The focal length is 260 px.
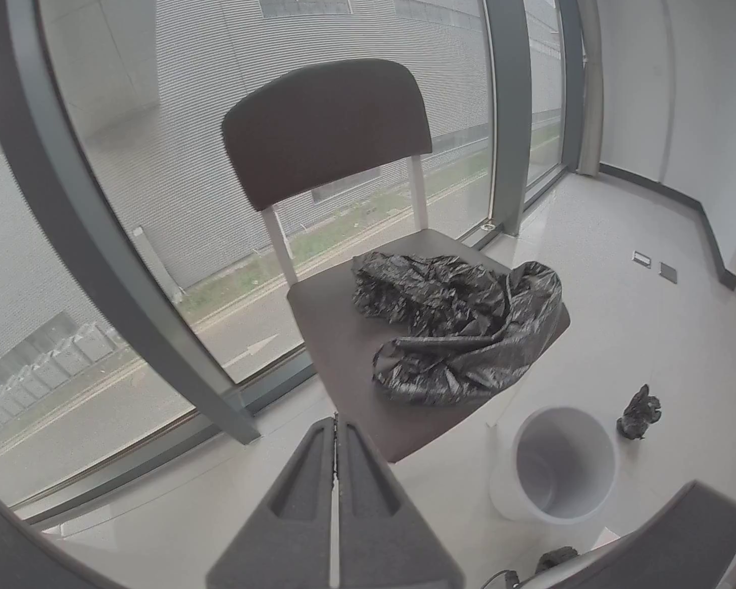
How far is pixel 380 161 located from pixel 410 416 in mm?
432

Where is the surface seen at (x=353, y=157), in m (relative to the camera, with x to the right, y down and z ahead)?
(-0.022, -0.248, 0.439)

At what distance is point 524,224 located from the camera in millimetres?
1373

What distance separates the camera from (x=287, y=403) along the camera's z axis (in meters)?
0.767

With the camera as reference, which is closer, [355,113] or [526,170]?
[355,113]

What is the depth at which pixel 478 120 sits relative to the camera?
946 millimetres

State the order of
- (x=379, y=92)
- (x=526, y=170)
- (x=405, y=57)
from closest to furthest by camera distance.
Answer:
(x=379, y=92)
(x=405, y=57)
(x=526, y=170)

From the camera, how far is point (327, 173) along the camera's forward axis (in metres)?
0.433

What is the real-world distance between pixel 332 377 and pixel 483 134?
1.190m

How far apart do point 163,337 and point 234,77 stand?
1.758 ft

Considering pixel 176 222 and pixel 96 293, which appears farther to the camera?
pixel 176 222

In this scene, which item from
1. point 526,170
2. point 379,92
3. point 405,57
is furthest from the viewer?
point 526,170

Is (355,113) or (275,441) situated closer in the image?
(355,113)

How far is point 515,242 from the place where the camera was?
124.9 cm

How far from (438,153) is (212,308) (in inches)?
35.58

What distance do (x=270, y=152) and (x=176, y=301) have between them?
41.9cm

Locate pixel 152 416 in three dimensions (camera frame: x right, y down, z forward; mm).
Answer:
(-613, 370, 566)

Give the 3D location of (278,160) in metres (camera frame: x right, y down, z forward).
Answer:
(-0.144, -0.223, 0.384)

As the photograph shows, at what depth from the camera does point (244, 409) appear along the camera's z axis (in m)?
0.692

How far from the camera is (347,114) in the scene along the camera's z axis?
396 millimetres

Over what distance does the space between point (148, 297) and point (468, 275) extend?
553 millimetres

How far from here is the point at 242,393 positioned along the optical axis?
28.76 inches

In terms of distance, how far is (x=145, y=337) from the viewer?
0.355 m
